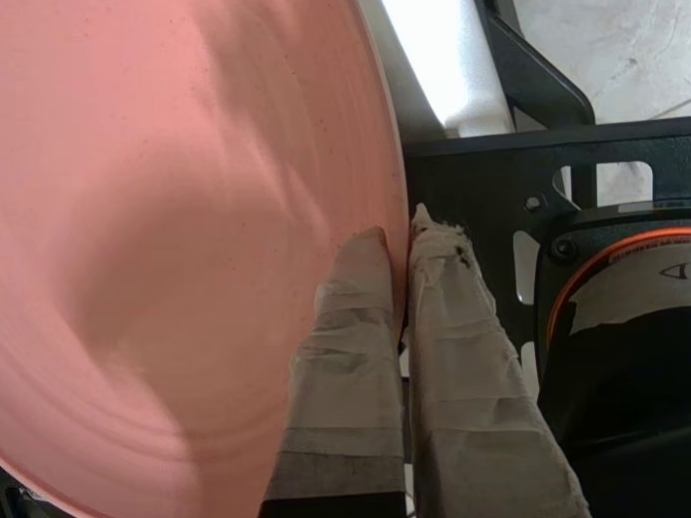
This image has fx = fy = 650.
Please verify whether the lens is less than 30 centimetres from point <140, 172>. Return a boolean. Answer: true
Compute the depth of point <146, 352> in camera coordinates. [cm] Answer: 20.4 centimetres
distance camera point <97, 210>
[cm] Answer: 19.9 centimetres
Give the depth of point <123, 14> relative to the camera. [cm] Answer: 17.1 centimetres
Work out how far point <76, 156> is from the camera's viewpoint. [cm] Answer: 19.5 centimetres
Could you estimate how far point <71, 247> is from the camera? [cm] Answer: 20.4 centimetres
